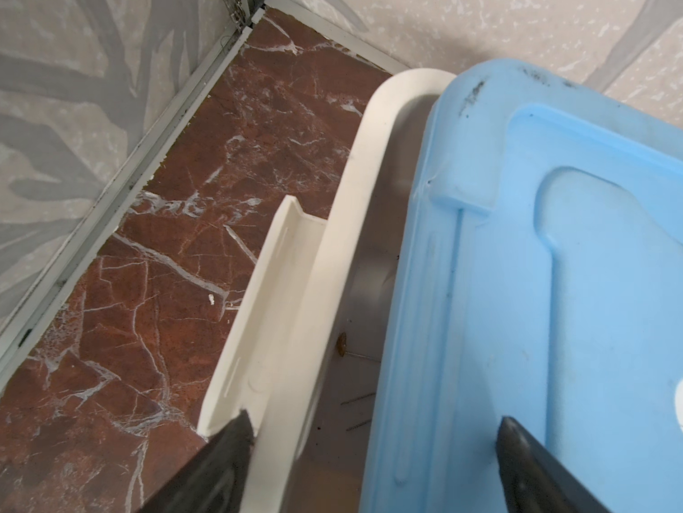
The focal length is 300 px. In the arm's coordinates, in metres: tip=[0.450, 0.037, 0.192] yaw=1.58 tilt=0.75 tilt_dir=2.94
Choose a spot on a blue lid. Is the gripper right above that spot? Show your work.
Blue lid: at (604, 262)
Going straight down, the gripper lands at: (369, 438)
Error right in the picture ≈ 0.099 m
Error up in the picture ≈ 0.057 m
Picture right, in the arm's axes = (cos(yaw), sin(yaw)) = (cos(1.58), sin(1.58)) = (-0.009, 1.000)
Picture up, in the arm's axes = (-sin(yaw), cos(yaw)) = (-1.000, -0.009)
Move = error right × picture right + error up × picture up = 0.099 × (-0.009, 1.000) + 0.057 × (-1.000, -0.009) = (-0.058, 0.098) m
Target = tip + move = (0.450, 0.037) + (-0.058, 0.098) = (0.392, 0.135) m
Distance to move = √((-0.058)² + 0.098²) = 0.114 m
Lined up (within 0.02 m)? 0.114 ≥ 0.02, so no
